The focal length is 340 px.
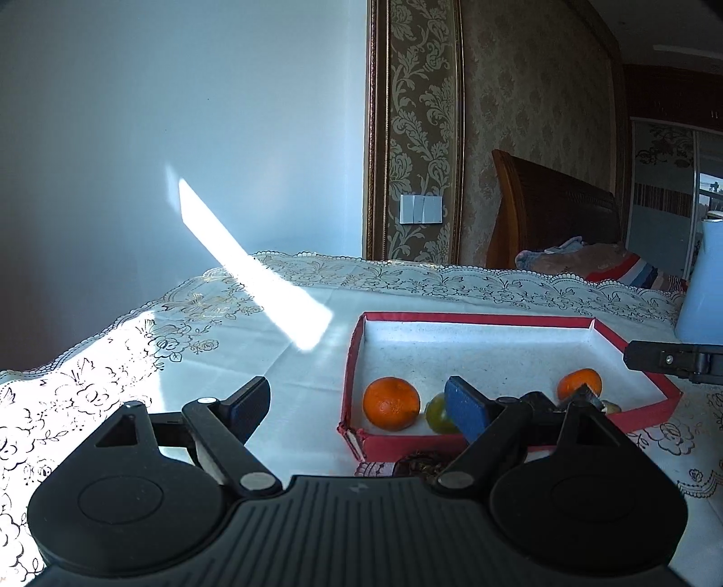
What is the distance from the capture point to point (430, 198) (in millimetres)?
1026

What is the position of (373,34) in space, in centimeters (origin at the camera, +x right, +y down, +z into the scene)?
(4.6, -75.8, 74.4)

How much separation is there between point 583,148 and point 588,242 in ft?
2.124

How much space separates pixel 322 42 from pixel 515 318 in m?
0.893

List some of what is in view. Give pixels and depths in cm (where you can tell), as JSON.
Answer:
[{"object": "large orange", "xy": [391, 403], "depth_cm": 23.1}, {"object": "tabletop", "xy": [136, 361], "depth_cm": 31.0}, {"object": "light switch", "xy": [420, 209], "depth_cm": 101.8}, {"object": "wooden headboard", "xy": [551, 212], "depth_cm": 137.3}, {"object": "green citrus", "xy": [437, 413]}, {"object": "shallow red-edged tray", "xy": [515, 319], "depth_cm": 37.3}]

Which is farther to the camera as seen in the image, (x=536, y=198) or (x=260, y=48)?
(x=536, y=198)

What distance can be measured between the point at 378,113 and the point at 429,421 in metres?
0.860

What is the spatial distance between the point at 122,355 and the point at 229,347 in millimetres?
134

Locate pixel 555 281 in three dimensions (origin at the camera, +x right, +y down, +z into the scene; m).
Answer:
(0.415, -0.041, 0.623)

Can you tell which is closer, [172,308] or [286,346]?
[286,346]

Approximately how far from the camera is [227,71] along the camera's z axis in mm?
674

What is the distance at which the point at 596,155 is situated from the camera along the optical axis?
5.965 ft

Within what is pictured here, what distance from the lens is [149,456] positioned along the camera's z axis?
6.0 centimetres

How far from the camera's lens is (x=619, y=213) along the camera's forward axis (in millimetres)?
2265

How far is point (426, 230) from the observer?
106.2 cm

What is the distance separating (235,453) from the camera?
70mm

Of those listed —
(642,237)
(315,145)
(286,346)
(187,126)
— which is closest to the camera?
(286,346)

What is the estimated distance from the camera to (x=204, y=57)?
0.629 metres
